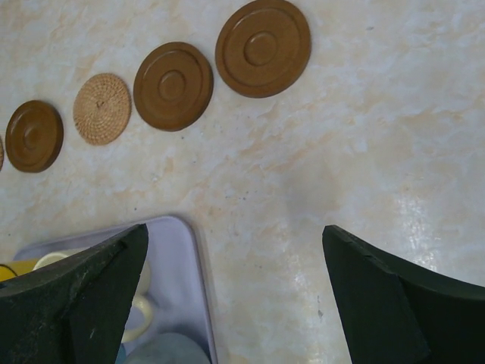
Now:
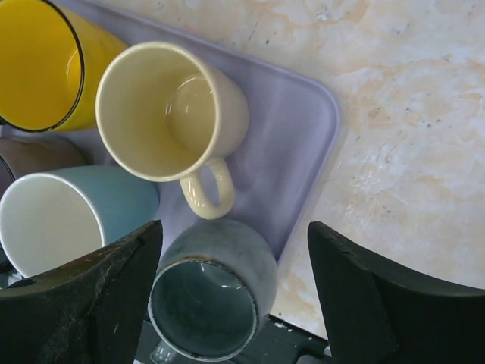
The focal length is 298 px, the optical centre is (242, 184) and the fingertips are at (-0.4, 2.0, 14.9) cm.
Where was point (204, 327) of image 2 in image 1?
out of view
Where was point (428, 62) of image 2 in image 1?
[219, 166]
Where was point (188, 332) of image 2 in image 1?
out of view
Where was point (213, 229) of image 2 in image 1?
[144, 352]
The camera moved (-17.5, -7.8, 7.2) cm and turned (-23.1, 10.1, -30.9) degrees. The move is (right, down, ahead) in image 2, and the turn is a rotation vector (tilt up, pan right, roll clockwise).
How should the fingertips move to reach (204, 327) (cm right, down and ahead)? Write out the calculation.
Match in image 1: out of view, so can't triangulate
Estimated depth ≈ 23.4 cm
Right of the camera ≈ -3.0 cm
Down from the camera ≈ 11.4 cm
From the fingertips = (right, down, depth) - fingertips = (-3.0, 11.4, 23.4) - (-0.4, 2.0, 14.9) = (-2.6, 9.4, 8.5) cm
Would the fingertips close on that exact spot? no
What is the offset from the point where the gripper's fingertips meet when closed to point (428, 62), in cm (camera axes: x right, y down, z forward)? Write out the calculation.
Match in image 1: (219, 166)
Lens distortion: small
Corrected for the turn = (219, 166) rotated by (23.1, -10.1, 30.9) degrees = (211, 12)
Parallax in x = 211 - 428 = -217 px
Pixels from centre = 211 - 242 = -31 px
Depth = (focal length × move right - pixels from centre × move ahead) / parallax = (298 × (-17.5) - (-31) × 7.2) / (-217) = (-5215 - (-223.2)) / (-217) = -4991.8 / (-217) = 23.0 cm
Right of the camera ≈ 14.6 cm
Down from the camera ≈ -9.5 cm
From the fingertips = (right, down, depth) - fingertips = (14.6, -9.5, 23.0) - (-0.4, 2.0, 14.9) = (15.0, -11.5, 8.1) cm
Would the fingertips close on that exact spot? no
